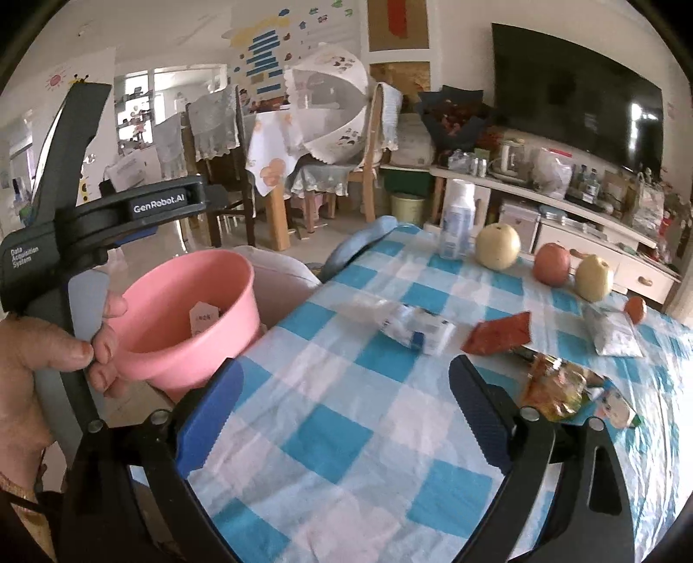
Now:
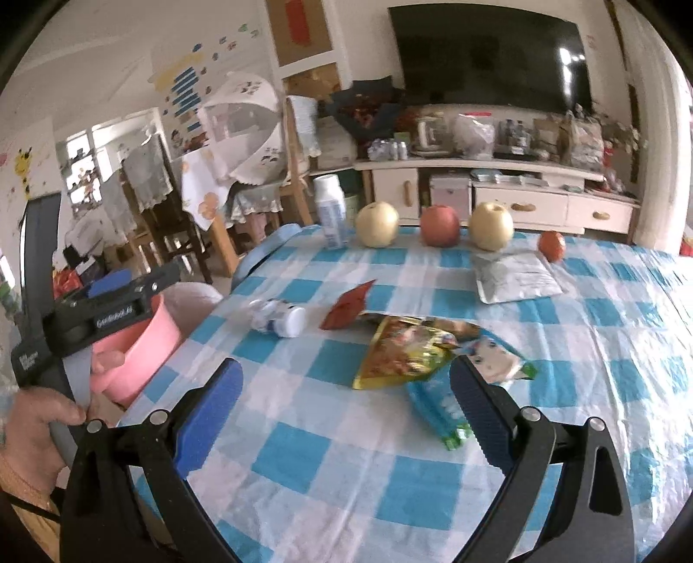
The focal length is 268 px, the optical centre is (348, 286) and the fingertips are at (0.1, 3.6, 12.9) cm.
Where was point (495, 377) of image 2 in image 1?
[620, 424]
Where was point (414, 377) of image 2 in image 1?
[562, 417]
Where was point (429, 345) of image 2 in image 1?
[579, 390]
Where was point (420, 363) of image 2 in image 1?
[570, 405]
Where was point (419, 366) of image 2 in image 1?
[568, 407]
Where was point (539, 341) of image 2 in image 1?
[630, 396]
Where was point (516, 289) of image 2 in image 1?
[617, 346]
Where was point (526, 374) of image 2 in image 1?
[633, 424]
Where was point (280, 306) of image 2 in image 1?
[424, 316]
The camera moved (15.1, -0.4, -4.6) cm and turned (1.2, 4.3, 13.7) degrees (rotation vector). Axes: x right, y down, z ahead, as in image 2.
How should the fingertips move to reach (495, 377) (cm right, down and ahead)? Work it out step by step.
Same point in image 1: (620, 424)
Lens distortion: too large to triangulate
Depth by eye ≈ 18.4 cm
Right of the camera ≈ 11.9 cm
Down from the camera ≈ 7.4 cm
Offset = (right, down, depth) - fingertips = (11.9, 7.4, 18.4) - (0.1, 3.6, 12.9) = (11.8, 3.8, 5.5) cm
Between the fingers? no
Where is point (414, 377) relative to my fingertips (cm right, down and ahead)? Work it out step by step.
Same point in image 1: (562, 417)
Lens distortion: too large to triangulate
Depth by eye ≈ 22.5 cm
Right of the camera ≈ 5.9 cm
Down from the camera ≈ 8.1 cm
Offset = (right, down, depth) - fingertips = (5.9, 8.1, 22.5) - (0.1, 3.6, 12.9) = (5.8, 4.5, 9.6) cm
Between the fingers? no
